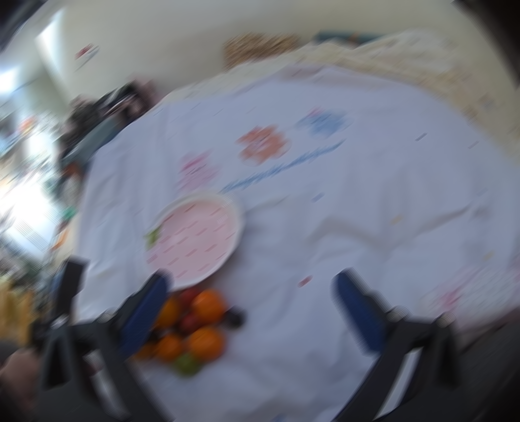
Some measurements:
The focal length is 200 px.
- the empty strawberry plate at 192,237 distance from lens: 33.8cm
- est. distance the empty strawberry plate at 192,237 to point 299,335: 23.7cm
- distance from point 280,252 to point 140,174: 45.4cm
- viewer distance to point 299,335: 18.3cm
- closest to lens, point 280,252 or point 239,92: point 280,252
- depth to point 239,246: 29.0cm
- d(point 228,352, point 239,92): 84.7cm
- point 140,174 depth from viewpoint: 49.6cm
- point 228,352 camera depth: 19.3cm
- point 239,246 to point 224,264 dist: 3.5cm
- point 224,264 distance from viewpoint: 27.9cm
